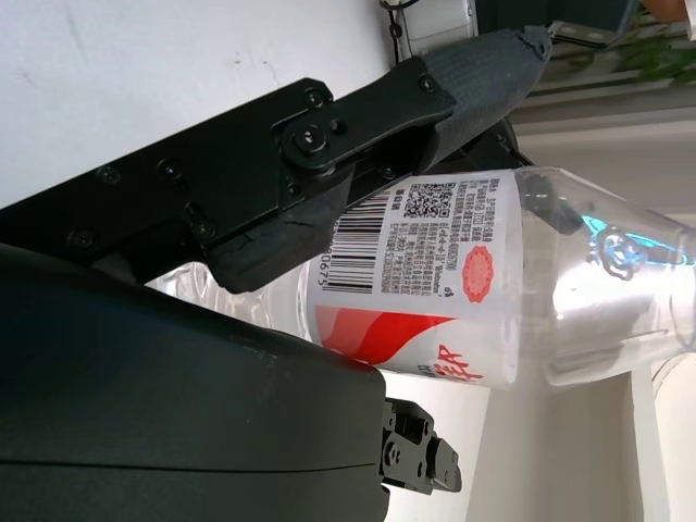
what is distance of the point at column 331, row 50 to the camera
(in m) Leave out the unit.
0.216
